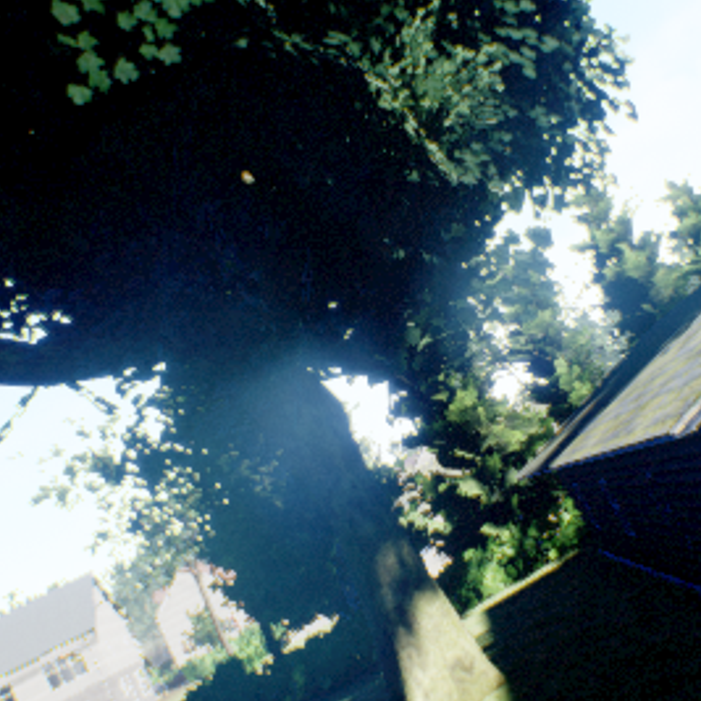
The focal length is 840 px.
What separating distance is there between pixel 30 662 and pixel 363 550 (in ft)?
168

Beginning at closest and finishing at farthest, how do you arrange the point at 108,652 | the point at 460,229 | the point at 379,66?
1. the point at 379,66
2. the point at 460,229
3. the point at 108,652

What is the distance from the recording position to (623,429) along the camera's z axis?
11338 millimetres

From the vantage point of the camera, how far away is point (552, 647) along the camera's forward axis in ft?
61.5

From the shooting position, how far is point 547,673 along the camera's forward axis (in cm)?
1681

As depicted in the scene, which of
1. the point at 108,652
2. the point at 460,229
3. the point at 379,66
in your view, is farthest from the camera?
the point at 108,652

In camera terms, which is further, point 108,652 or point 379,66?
point 108,652

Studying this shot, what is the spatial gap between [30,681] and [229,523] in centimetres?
2935

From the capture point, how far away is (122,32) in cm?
1132

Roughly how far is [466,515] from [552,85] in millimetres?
20652

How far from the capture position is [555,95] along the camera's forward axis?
62.3 feet

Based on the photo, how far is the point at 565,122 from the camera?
782 inches

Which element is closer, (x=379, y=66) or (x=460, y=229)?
(x=379, y=66)

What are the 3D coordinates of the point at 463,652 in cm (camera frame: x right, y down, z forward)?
(247, 645, 1773)

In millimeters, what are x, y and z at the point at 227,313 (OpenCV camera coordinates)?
(-2565, -779, 18320)

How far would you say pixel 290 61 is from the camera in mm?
11127

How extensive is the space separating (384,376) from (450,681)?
9.59 meters

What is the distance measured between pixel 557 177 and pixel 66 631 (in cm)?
5512

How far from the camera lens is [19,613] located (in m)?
66.1

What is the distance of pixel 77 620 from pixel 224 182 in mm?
54038

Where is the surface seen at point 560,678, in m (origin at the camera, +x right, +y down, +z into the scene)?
(4.12, 6.35, 15.92)

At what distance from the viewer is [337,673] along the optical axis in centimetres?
3111
